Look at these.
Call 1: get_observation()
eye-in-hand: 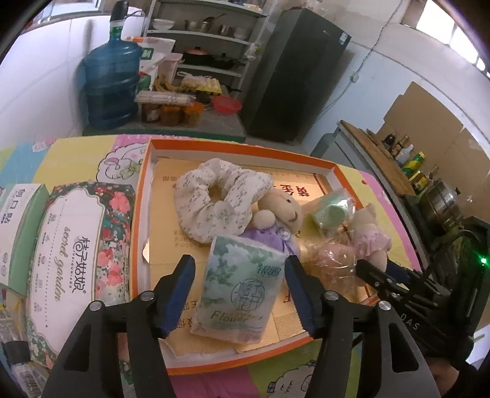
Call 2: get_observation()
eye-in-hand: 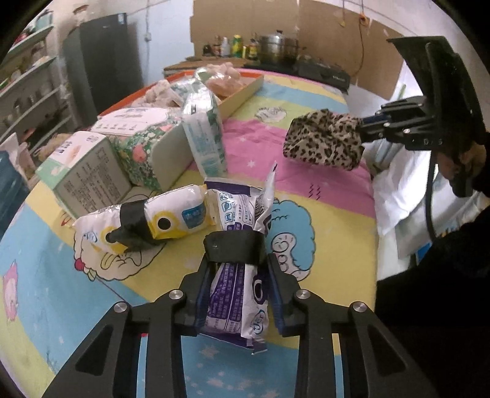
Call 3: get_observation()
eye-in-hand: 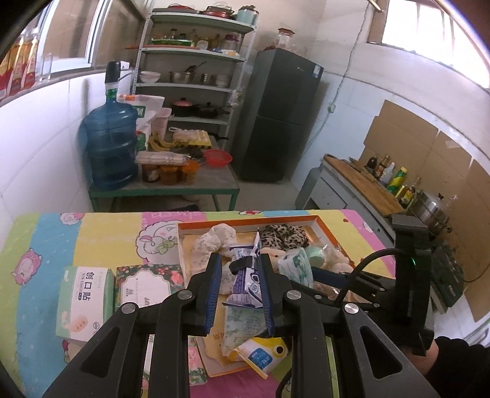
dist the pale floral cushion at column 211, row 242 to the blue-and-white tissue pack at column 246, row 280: 4.0 in.
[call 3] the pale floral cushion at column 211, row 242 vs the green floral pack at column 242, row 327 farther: The pale floral cushion.
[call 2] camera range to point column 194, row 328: 2.5 in.
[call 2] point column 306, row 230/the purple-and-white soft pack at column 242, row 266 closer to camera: The purple-and-white soft pack at column 242, row 266.
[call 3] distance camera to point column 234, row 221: 13.0 in.
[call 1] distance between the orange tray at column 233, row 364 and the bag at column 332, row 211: 7.1 in.
